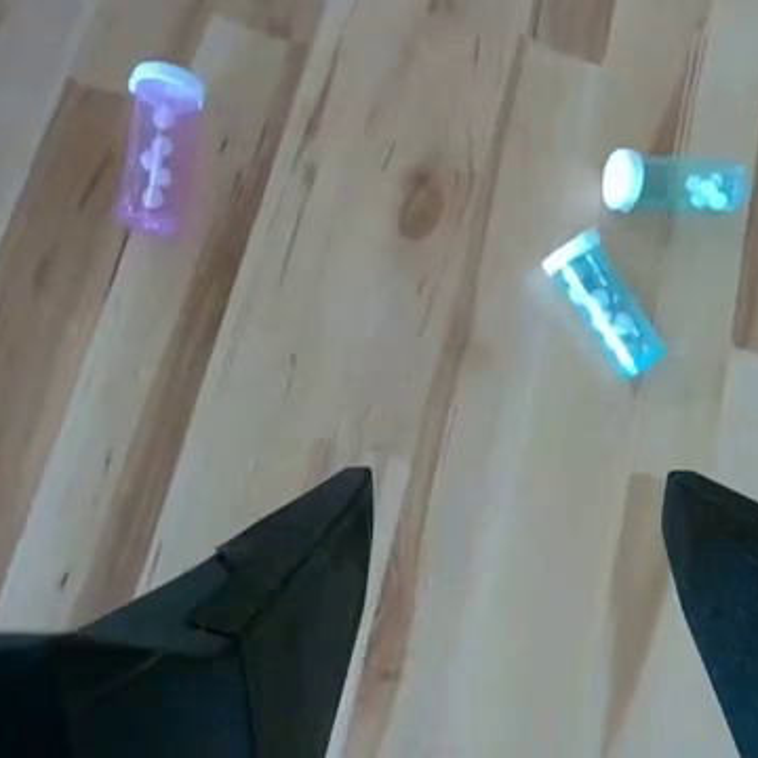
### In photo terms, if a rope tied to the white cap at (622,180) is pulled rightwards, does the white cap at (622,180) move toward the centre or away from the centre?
away from the centre

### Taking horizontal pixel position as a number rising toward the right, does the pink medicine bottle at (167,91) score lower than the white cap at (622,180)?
yes

